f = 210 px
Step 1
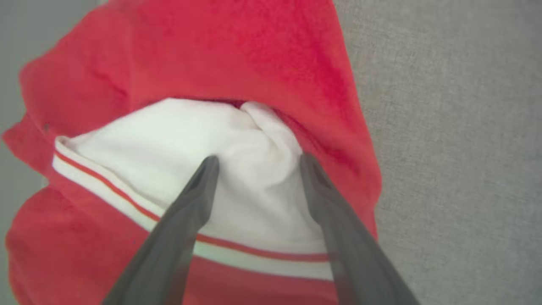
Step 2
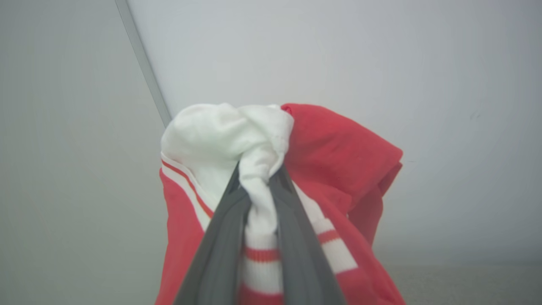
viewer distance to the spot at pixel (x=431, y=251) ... 0.496 meters.
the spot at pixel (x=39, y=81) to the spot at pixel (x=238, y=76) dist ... 0.343 meters.
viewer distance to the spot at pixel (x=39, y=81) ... 0.316 meters.
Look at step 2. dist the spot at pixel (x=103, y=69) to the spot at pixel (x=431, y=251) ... 0.851 meters.
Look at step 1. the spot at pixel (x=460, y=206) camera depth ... 0.145 meters.
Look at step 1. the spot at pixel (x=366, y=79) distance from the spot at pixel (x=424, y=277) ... 0.149 meters.
